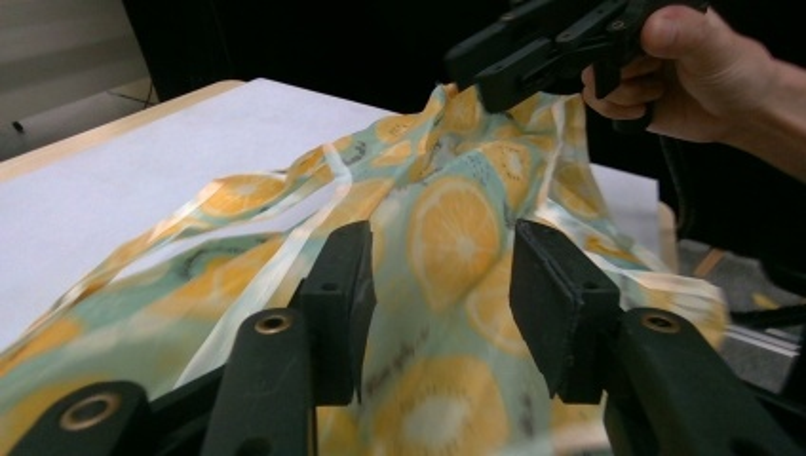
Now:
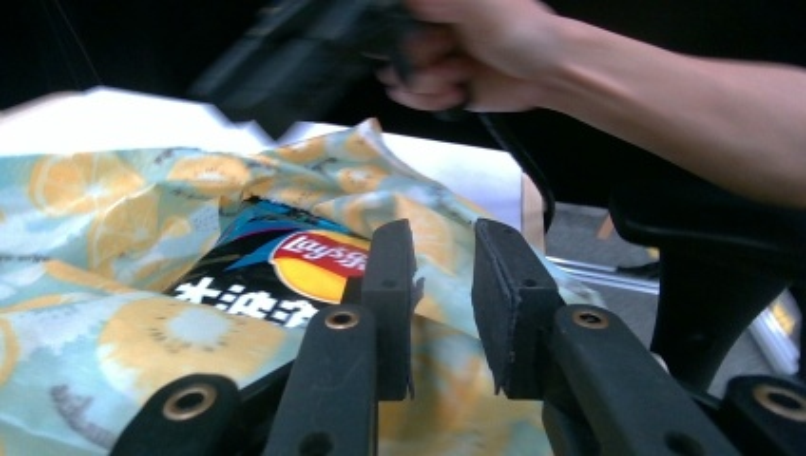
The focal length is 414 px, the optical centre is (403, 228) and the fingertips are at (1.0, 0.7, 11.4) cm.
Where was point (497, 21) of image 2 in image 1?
[715, 59]
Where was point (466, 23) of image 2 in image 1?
[685, 58]
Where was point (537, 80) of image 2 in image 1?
[730, 118]
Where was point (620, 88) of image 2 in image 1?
out of view
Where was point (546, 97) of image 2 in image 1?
[732, 135]
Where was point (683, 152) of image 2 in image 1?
out of view
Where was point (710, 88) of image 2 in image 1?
out of view
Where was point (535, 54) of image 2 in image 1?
[740, 93]
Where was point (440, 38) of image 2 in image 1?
[652, 62]
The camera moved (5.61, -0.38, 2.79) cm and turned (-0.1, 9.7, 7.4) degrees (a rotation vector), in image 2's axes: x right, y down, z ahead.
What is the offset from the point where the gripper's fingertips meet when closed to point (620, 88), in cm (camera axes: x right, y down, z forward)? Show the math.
Match in image 1: out of view, so can't triangulate
Depth by eye ≈ 24.4 cm
Right of the camera = (x − centre x) × depth / focal length = (620 − 403) × 24.4 / 414 = 12.8 cm
Down from the camera = (y − centre y) × depth / focal length = (88 − 228) × 24.4 / 414 = -8.3 cm
From the fingertips = (right, down, depth) − fingertips = (12.8, -8.3, 24.4) − (1.0, 0.7, 11.4) = (11.8, -9.0, 13.0) cm
Between the fingers? no
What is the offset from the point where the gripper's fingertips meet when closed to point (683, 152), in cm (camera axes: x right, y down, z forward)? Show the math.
Match in image 1: out of view, so can't triangulate
Depth by eye ≈ 27.1 cm
Right of the camera ≈ 18.5 cm
Down from the camera ≈ -5.0 cm
From the fingertips = (right, down, depth) − fingertips = (18.5, -5.0, 27.1) − (1.0, 0.7, 11.4) = (17.5, -5.7, 15.7) cm
Between the fingers? no
